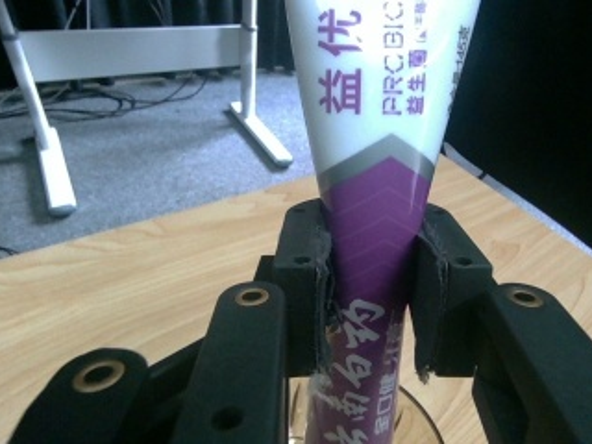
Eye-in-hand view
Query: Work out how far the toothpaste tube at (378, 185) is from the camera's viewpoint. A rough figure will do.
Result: ~82 mm
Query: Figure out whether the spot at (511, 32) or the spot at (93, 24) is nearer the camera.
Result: The spot at (511, 32)
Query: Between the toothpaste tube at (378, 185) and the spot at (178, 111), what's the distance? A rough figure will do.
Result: ~1825 mm
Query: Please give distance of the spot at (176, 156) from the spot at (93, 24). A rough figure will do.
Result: ~666 mm
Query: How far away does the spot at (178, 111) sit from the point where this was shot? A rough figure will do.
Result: ~1769 mm
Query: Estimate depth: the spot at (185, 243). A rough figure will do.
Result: ~349 mm
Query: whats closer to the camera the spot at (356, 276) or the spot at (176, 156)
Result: The spot at (356, 276)
